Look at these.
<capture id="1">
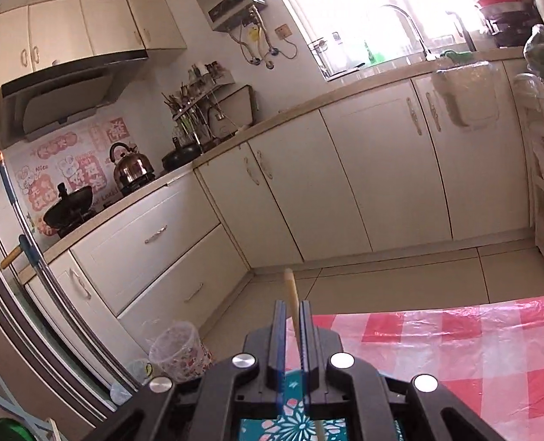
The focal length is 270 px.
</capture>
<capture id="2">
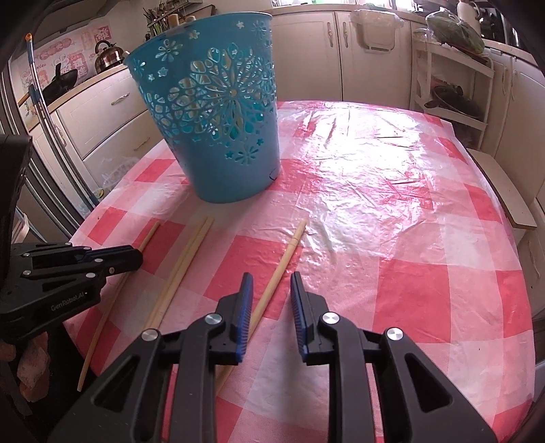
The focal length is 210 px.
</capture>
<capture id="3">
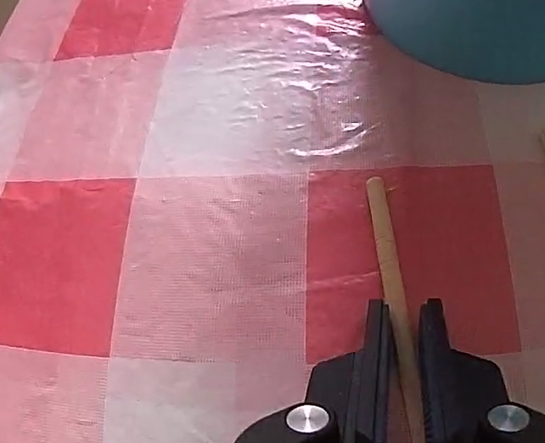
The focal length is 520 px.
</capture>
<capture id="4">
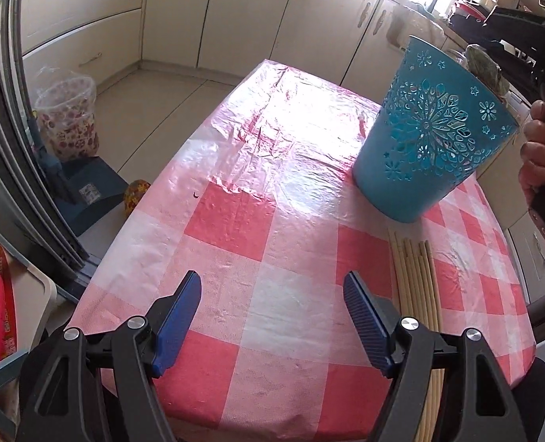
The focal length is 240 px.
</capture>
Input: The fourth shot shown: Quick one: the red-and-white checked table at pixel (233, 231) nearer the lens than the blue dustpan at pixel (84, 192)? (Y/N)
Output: Y.
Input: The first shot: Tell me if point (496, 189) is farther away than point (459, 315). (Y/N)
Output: Y.
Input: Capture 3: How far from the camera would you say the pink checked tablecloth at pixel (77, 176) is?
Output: 16.6 centimetres.
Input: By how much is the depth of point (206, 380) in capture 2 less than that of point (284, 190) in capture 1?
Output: 115.4 centimetres.
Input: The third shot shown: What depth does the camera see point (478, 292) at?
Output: 12.6 centimetres.
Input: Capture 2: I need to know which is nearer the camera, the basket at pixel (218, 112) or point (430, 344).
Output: Point (430, 344).
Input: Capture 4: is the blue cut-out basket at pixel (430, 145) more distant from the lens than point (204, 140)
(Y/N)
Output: N.
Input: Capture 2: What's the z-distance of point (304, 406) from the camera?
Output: 7.7 centimetres.
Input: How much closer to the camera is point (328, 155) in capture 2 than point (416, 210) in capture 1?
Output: 72.1 centimetres.
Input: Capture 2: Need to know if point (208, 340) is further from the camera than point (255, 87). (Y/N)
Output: N.
